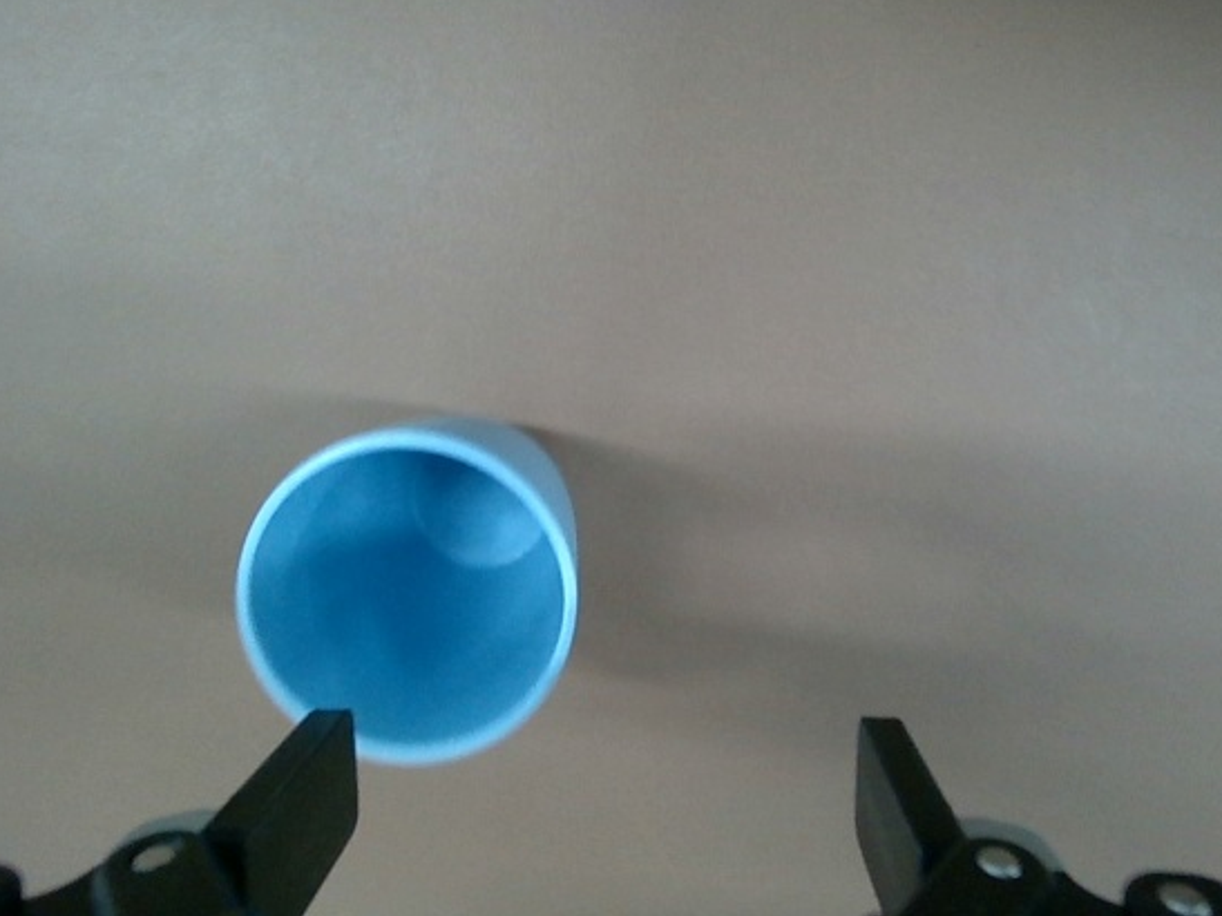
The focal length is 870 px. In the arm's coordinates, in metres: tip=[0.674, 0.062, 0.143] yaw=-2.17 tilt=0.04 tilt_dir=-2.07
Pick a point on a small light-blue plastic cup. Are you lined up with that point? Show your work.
Small light-blue plastic cup: at (409, 561)
Where the gripper would land: (620, 545)
Error right in the image: about -0.068 m
Error up in the image: about 0.001 m
Image right, in the arm's axes = (cos(yaw), sin(yaw)) = (cos(-2.17), sin(-2.17)) = (-0.564, -0.826)
Image up, in the arm's axes = (-sin(yaw), cos(yaw)) = (0.826, -0.564)
Move = error right * image right + error up * image up = -0.068 * (-0.564, -0.826) + 0.001 * (0.826, -0.564) = (0.039, 0.056) m
Target = tip + move = (0.674, 0.062) + (0.039, 0.056) = (0.713, 0.118) m
Distance to move = sqrt(0.039^2 + 0.056^2) = 0.068 m
Lined up (within 0.02 m)? 0.068 >= 0.02, so no
